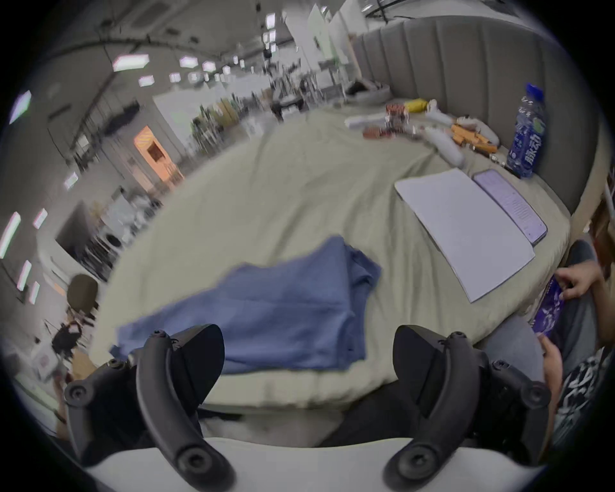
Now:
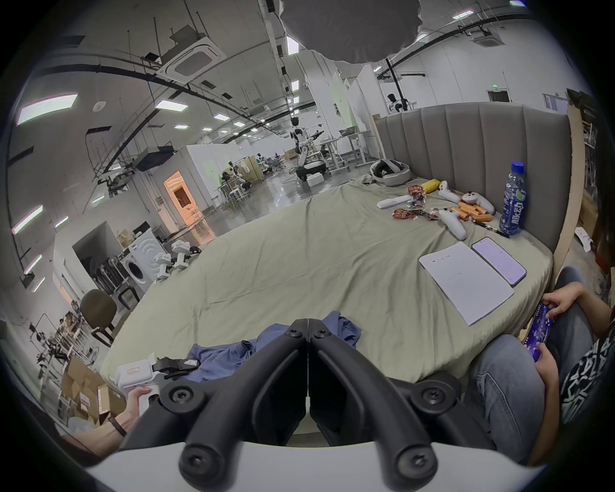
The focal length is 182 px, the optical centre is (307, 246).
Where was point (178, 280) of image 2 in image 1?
[141, 240]
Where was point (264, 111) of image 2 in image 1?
[236, 49]
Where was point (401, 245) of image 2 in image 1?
[370, 168]
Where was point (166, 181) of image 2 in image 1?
[135, 138]
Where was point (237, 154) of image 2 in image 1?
[209, 98]
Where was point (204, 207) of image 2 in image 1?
[177, 158]
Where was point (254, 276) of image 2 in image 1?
[196, 222]
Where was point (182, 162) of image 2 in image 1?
[150, 116]
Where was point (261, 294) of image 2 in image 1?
[198, 242]
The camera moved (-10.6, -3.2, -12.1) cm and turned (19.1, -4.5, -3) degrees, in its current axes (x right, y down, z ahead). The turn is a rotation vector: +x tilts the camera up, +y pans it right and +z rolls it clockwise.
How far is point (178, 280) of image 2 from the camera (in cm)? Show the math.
Match in image 1: (141, 240)
Lens distortion: too large to triangulate
Estimated depth ≈ 90.3 cm
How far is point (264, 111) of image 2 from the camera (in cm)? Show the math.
Match in image 1: (236, 49)
Lens distortion: too large to triangulate
Estimated depth ≈ 606.2 cm
